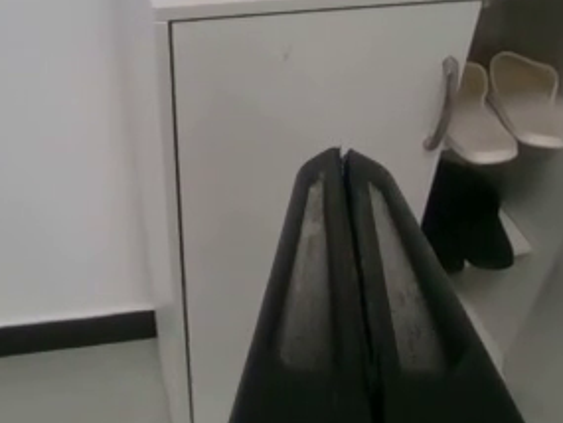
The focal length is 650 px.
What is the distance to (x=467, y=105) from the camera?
588mm

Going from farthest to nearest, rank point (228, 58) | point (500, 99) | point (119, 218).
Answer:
point (119, 218)
point (500, 99)
point (228, 58)

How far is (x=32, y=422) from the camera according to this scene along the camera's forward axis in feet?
2.689

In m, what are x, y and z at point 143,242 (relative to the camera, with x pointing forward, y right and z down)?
(0.805, -0.172, 0.037)

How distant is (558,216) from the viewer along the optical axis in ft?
2.220

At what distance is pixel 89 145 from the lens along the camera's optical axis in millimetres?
692

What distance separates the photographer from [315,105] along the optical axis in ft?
1.351

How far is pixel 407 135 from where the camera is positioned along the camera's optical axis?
461mm

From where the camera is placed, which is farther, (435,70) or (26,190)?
(26,190)

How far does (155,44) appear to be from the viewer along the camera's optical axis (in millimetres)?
344

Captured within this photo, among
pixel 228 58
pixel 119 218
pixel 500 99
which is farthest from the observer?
pixel 119 218

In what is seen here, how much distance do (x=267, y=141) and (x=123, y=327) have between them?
0.549m

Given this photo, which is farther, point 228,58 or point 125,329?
point 125,329

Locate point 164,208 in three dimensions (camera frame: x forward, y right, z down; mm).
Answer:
(424, -76, -2)

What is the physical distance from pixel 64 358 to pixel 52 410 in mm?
71

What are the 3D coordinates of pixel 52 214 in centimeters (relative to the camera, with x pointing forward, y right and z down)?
(74.4, -26.3, 0.3)

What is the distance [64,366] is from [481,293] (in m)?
0.562

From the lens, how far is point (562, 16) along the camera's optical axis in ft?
2.051

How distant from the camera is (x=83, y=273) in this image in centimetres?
81.8

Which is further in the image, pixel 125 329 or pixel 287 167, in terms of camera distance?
pixel 125 329

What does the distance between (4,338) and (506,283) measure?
646 mm

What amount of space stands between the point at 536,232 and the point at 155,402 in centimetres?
52.1

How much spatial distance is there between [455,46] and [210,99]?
0.168m
